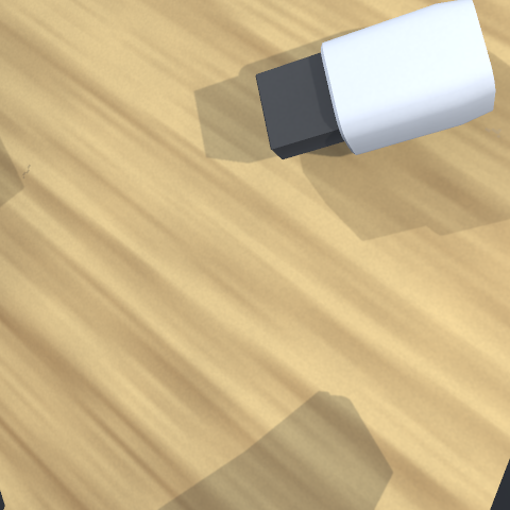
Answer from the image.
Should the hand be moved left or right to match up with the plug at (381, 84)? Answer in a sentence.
To center on the plug at (381, 84), the arm must translate right.
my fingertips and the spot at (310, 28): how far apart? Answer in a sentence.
From the fingertips, the distance to the spot at (310, 28) comes to 96 mm.
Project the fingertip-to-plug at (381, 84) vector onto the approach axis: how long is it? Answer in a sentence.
The fingertips would come level with the plug at (381, 84) after a forward move of 51 mm.
